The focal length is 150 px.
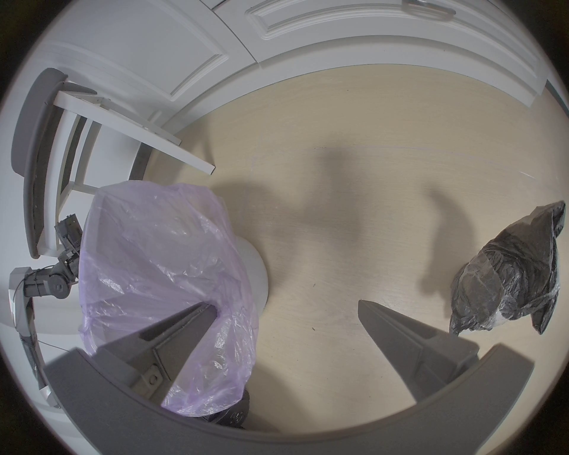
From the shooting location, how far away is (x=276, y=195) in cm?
28.2

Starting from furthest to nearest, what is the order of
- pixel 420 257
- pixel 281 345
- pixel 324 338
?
pixel 281 345 > pixel 324 338 > pixel 420 257

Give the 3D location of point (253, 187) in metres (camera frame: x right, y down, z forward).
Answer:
(-0.064, -0.083, 0.309)

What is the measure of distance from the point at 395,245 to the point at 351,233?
2.56 inches

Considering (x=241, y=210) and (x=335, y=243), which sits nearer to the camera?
(x=335, y=243)

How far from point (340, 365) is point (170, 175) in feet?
2.576

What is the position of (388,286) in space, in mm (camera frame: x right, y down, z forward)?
(144, 81, 180)

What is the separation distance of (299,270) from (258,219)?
12.2cm

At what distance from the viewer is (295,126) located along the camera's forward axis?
0.937 ft

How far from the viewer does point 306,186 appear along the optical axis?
0.843ft

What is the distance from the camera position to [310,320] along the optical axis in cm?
22.0

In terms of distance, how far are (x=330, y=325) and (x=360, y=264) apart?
0.105 m

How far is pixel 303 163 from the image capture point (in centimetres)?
26.5

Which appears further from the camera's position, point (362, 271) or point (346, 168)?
point (346, 168)

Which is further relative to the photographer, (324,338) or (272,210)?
(272,210)

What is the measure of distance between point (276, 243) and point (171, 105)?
2.133 ft

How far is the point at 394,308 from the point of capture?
0.171 metres

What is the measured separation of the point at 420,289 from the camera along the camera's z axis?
0.519ft

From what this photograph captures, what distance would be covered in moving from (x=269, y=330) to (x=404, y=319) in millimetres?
255

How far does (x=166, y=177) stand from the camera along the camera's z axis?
0.543 meters

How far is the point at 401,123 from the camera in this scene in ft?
0.628

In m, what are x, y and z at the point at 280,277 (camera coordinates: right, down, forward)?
(-0.007, 0.084, 0.256)

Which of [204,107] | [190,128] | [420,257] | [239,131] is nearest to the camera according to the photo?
[420,257]
